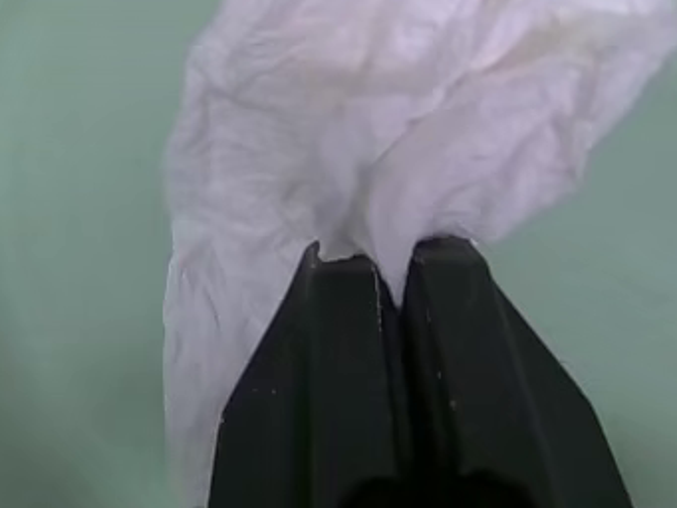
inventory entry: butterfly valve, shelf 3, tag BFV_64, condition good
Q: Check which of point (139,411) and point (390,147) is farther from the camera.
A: Point (139,411) lies farther out.
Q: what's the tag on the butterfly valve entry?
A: BFV_64
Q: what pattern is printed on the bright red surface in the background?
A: it's not red, it's plain pale green
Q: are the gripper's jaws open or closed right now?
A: closed, or very nearly
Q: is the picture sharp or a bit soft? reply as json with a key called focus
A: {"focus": "a bit soft"}
